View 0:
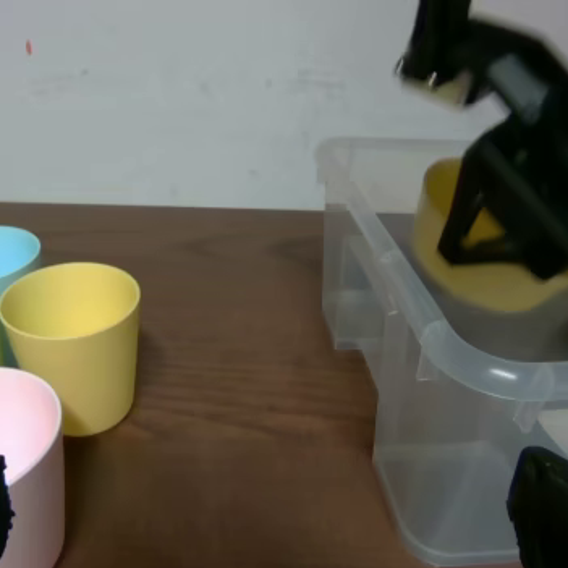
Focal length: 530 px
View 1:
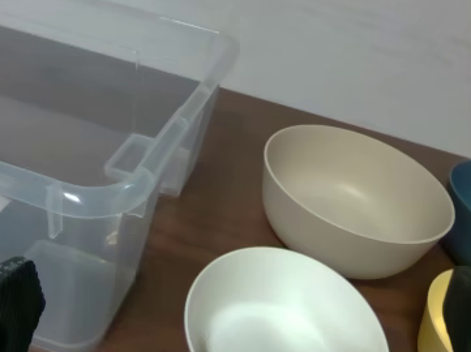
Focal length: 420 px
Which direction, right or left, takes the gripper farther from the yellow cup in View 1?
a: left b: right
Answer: a
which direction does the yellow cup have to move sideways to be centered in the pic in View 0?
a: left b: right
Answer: b
